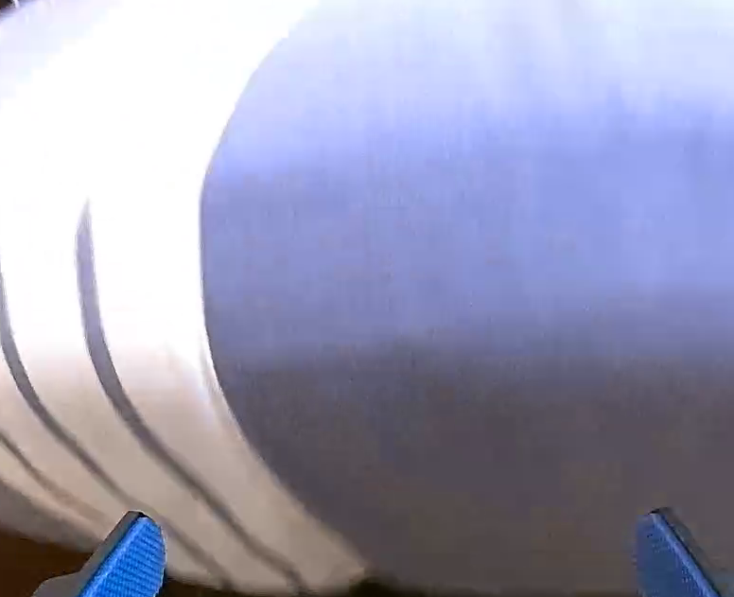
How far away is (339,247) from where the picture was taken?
0.164 meters

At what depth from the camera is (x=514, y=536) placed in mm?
218

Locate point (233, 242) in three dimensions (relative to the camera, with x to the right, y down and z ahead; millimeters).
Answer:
(-40, -17, 172)

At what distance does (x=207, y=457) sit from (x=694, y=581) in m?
0.176

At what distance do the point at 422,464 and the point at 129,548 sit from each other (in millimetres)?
111

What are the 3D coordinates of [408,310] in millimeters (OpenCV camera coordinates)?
(11, 3, 160)

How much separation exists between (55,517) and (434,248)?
32.2 cm

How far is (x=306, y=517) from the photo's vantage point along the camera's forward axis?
23.8cm

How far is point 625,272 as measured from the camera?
0.472 feet

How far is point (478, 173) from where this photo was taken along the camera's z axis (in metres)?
0.158

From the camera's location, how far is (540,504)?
0.632ft

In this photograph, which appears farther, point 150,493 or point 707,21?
point 150,493

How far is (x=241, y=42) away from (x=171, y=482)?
0.658ft

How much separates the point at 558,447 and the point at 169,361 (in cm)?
12.6

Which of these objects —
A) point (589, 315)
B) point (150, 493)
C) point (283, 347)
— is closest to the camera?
point (589, 315)

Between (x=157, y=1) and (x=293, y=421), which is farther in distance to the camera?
(x=157, y=1)

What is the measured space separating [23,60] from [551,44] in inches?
18.96

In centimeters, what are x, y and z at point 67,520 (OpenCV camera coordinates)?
(-19.9, 14.0, 32.7)

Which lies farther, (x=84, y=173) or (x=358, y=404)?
(x=84, y=173)

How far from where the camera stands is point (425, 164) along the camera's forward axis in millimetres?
162

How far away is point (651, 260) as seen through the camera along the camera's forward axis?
14.2 centimetres

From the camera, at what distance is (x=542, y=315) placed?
0.492 ft

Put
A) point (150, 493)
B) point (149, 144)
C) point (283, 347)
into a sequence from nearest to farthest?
point (283, 347) < point (149, 144) < point (150, 493)
